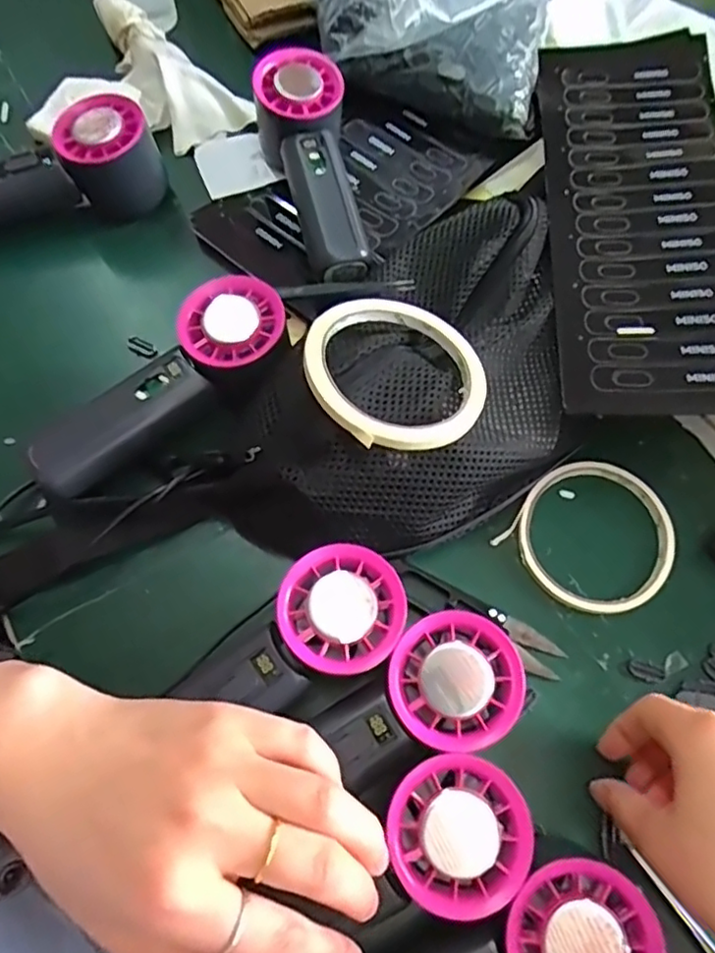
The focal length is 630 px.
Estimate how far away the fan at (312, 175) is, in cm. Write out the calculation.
Edge pixels: (291, 47), (330, 282)
Physical size ~ 15.5 cm
Size in the image = sqrt((330 - 291)**2 + (282 - 47)**2) = 238 px
Depth = focal length * physical size / size in the image = 630 * 15.5 / 238 = 41.0 cm
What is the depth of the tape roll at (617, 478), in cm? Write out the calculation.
Edge pixels: (533, 485), (661, 588)
Physical size ~ 9.2 cm
Size in the image = sqrt((661 - 533)**2 + (588 - 485)**2) = 164 px
Depth = focal length * physical size / size in the image = 630 * 9.2 / 164 = 35.3 cm
